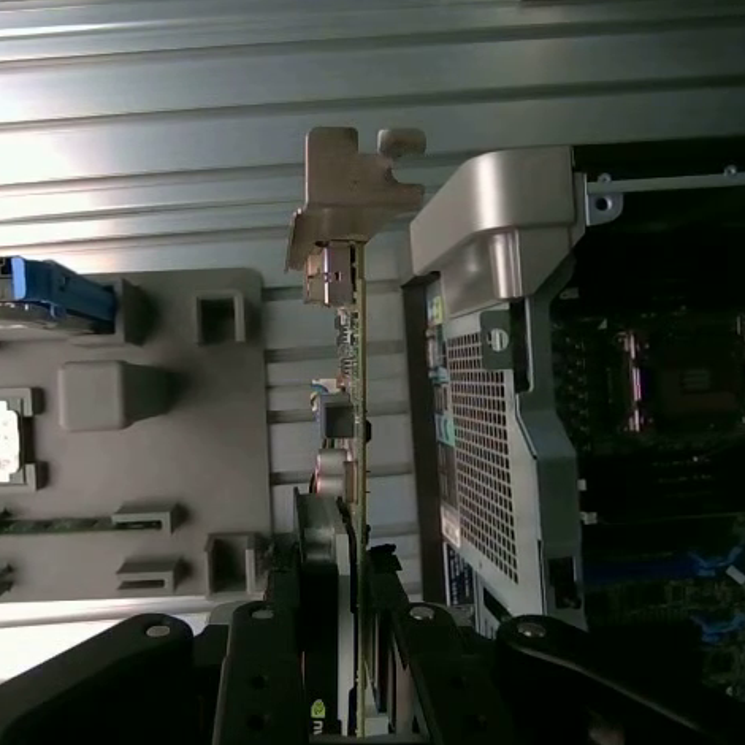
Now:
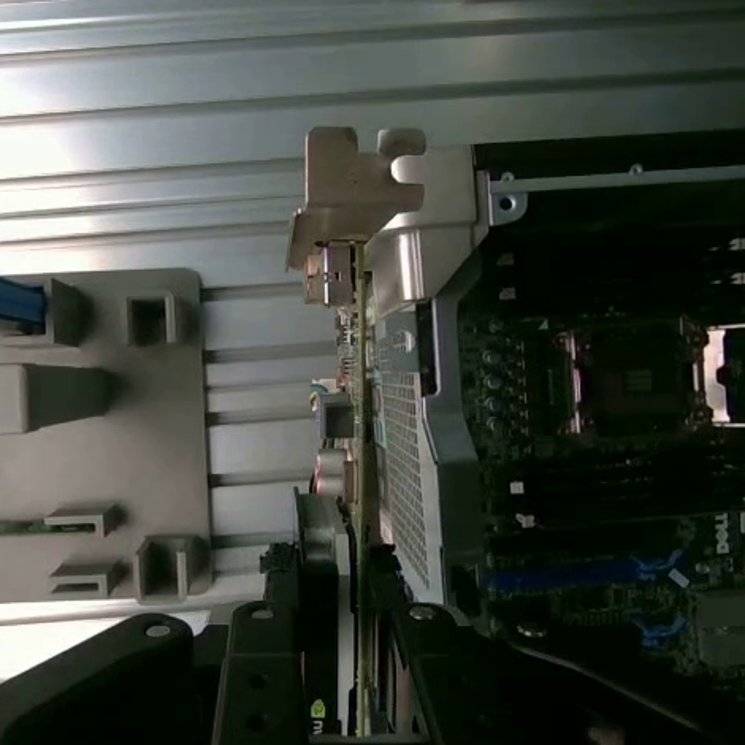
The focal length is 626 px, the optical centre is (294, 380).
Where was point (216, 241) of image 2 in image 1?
[277, 241]
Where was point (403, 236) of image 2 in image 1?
[499, 237]
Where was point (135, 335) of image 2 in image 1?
[203, 334]
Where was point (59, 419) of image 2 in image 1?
[140, 416]
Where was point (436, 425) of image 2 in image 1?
[531, 421]
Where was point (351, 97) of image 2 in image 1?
[410, 99]
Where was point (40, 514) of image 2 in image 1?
[104, 511]
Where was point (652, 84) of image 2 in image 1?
[708, 86]
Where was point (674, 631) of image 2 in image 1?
[733, 627]
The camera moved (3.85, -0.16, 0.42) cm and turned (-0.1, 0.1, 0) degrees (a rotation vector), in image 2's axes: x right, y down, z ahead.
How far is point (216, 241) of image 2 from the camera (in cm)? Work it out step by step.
In image 1: (277, 241)
Lens distortion: small
Corrected for the turn = (277, 241) rotated by (0.1, -0.1, 0) degrees = (276, 240)
Shift in x = 276 - 216 = 60 px
Pixels from centre = 276 - 294 = -18 px
Depth = (focal length * move right - pixels from centre * move ahead) / shift = (626 * 3.85 - (-18) * 0.42) / 60 = (2410.1 - (-7.56)) / 60 = 2417.66 / 60 = 40.3 cm
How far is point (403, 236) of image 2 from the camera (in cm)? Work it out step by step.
In image 1: (499, 237)
Lens distortion: small
Corrected for the turn = (499, 237) rotated by (0.1, -0.1, 0) degrees = (498, 236)
Shift in x = 498 - 403 = 95 px
Pixels from centre = 498 - 294 = 204 px
Depth = (focal length * move right - pixels from centre * move ahead) / shift = (626 * 3.85 - 204 * 0.42) / 95 = (2410.1 - 85.68) / 95 = 2324.42 / 95 = 24.5 cm
